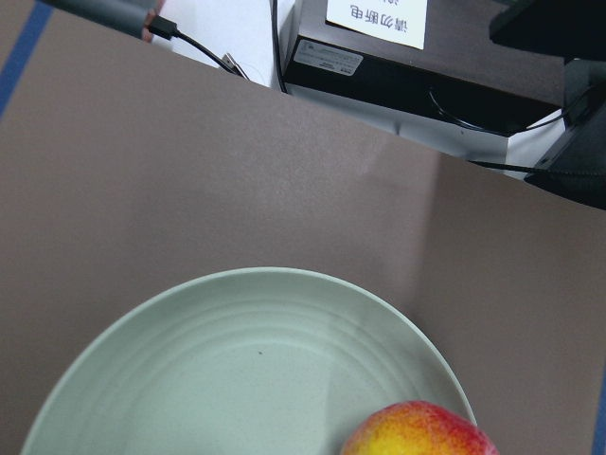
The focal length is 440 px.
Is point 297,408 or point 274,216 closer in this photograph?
point 297,408

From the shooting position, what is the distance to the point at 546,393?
0.282 metres

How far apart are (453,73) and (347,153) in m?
0.124

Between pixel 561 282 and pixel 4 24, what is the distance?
0.385 metres

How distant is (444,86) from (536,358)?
211mm

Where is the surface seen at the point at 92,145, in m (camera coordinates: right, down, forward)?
(-0.120, -0.046, 0.249)

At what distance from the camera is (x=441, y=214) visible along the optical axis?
288 millimetres

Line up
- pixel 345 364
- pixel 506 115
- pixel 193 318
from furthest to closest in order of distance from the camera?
pixel 506 115 > pixel 345 364 > pixel 193 318

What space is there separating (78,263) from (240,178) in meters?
0.101

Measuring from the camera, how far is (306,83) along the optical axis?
364 millimetres

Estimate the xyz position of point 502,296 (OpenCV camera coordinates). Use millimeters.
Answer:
(131, 46, 287)

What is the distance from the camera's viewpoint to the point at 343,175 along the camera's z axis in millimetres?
278

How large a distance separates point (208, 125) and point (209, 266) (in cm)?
8.5

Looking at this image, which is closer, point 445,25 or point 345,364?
point 345,364

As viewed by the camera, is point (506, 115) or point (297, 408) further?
point (506, 115)

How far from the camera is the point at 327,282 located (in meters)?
0.241

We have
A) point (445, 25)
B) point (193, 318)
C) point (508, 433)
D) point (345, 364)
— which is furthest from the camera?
point (445, 25)

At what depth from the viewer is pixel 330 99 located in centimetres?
37.9

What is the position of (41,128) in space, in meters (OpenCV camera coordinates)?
(-0.147, -0.055, 0.244)

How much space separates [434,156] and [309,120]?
8.8 cm

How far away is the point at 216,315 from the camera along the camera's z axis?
235mm

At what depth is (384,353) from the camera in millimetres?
251

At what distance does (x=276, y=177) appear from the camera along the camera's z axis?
269mm
